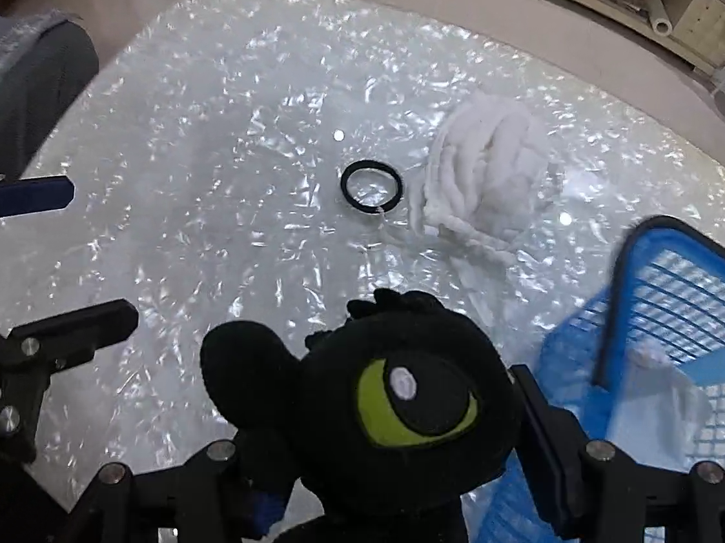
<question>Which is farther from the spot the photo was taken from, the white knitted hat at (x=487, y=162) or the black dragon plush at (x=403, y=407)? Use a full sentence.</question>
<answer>From the camera's viewpoint, the farther of the white knitted hat at (x=487, y=162) and the black dragon plush at (x=403, y=407) is the white knitted hat.</answer>
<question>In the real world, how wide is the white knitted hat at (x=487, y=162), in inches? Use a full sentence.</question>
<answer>The white knitted hat at (x=487, y=162) is roughly 3.4 inches across.</answer>
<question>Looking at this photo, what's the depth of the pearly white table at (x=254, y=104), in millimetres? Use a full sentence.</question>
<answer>The range from the camera to the pearly white table at (x=254, y=104) is 306 millimetres.</answer>
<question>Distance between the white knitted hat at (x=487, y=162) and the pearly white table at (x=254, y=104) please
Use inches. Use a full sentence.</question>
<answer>Measured in 3D, the distance from the white knitted hat at (x=487, y=162) to the pearly white table at (x=254, y=104) is 8.1 inches.</answer>
